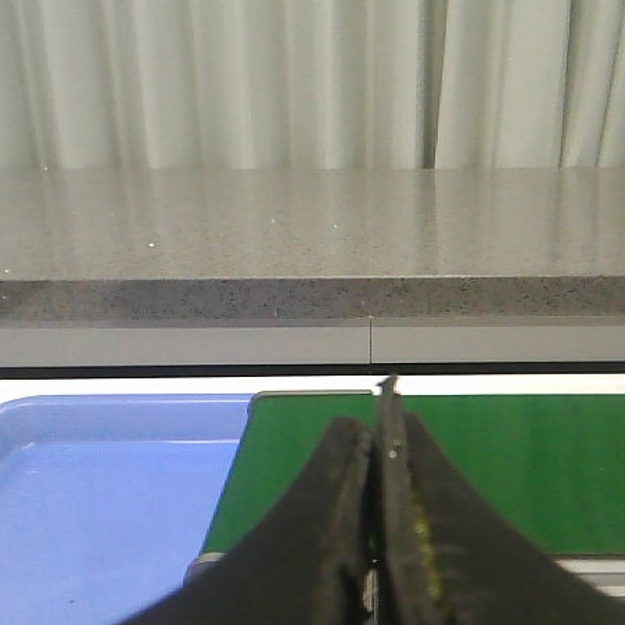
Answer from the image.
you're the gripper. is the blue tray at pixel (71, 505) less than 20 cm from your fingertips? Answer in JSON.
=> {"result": false}
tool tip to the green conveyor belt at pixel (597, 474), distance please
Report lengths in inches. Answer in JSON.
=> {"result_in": 10.8}
